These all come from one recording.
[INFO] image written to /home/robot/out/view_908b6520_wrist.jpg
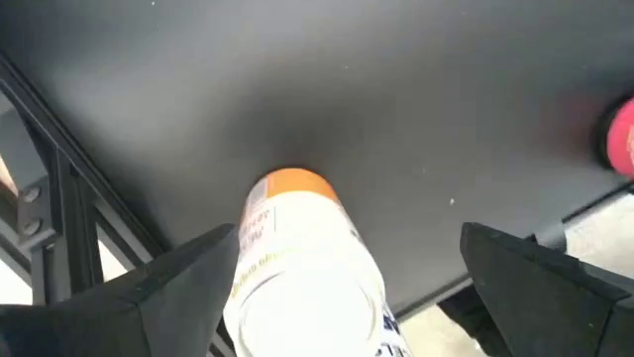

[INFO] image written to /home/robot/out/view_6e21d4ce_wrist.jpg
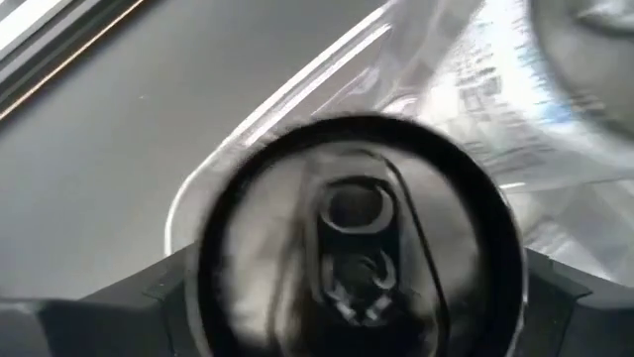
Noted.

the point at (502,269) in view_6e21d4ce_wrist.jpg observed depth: 7.6 cm.
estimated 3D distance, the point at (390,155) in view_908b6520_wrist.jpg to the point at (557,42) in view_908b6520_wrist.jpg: 13.8 cm.
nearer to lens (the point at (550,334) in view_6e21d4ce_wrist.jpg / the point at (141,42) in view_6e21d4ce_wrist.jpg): The point at (550,334) in view_6e21d4ce_wrist.jpg.
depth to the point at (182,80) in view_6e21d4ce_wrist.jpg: 22.3 cm.
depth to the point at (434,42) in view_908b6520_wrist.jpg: 21.3 cm.
